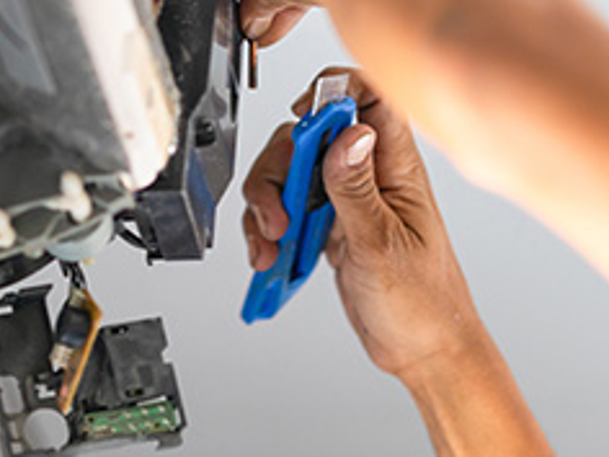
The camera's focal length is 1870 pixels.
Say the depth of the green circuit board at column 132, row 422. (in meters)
1.043 m.
